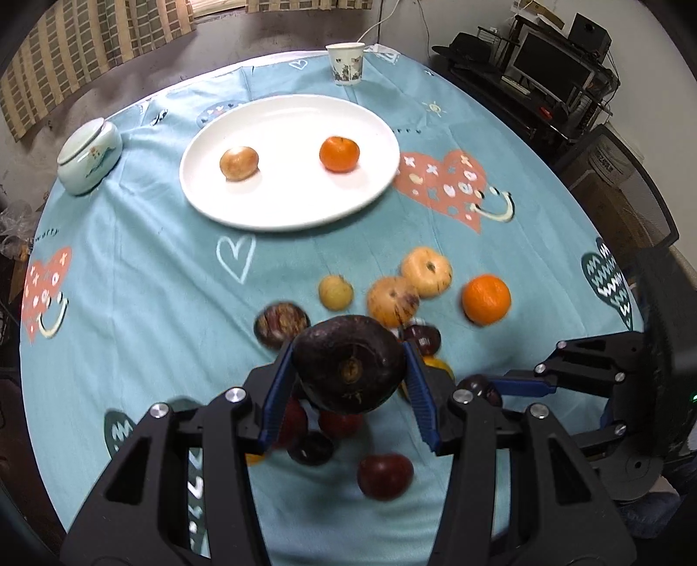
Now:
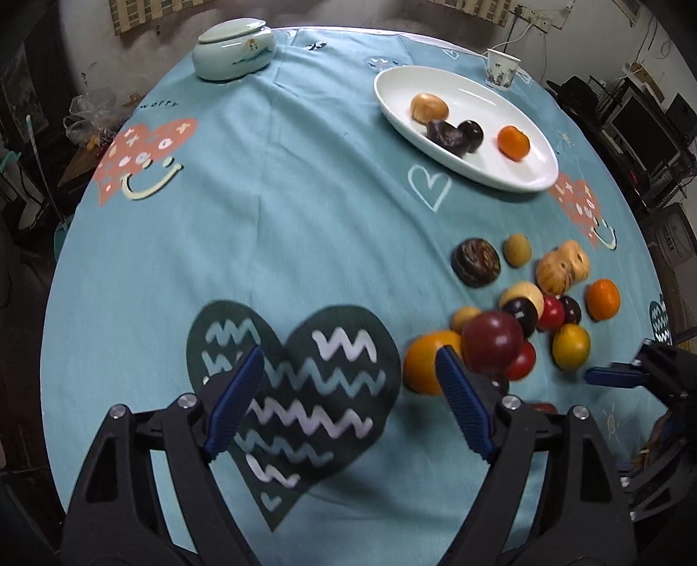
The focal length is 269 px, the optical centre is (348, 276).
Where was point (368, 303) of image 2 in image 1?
[191, 391]
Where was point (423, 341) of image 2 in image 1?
hidden
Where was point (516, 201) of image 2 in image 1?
[339, 228]
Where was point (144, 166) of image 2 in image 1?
[47, 305]
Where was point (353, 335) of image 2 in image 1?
hidden
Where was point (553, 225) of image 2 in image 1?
[401, 231]
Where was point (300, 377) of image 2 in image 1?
hidden
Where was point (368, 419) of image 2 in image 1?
hidden
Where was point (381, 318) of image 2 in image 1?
[204, 402]
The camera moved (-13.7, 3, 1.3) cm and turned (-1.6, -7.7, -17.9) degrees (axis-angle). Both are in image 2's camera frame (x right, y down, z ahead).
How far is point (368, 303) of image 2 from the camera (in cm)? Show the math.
Same point in image 1: (191, 391)
Lens distortion: too large to triangulate
Depth ≈ 18.1 cm
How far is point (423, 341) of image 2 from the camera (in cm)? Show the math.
Same point in image 1: hidden, so can't triangulate
Depth ≈ 15.3 cm
